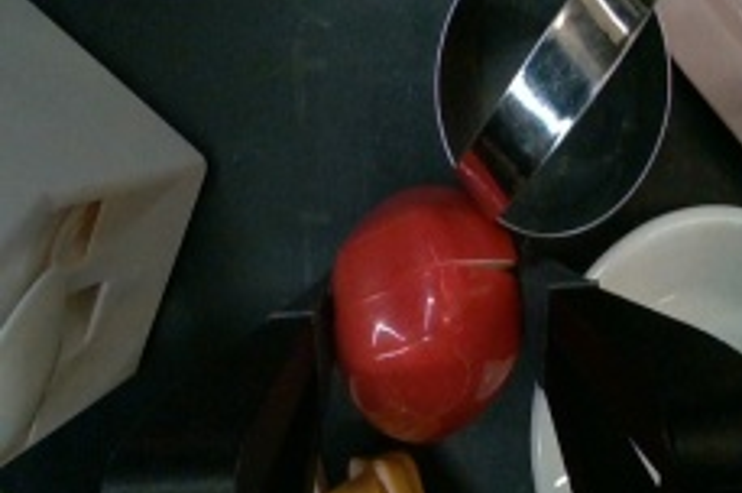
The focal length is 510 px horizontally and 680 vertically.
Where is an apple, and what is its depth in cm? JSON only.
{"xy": [429, 300], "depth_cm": 12.1}
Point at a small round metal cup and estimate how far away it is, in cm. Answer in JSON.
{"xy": [555, 69], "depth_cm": 8.4}
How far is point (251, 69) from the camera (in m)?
0.173
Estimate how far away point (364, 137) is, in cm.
16.7
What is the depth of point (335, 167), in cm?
17.1
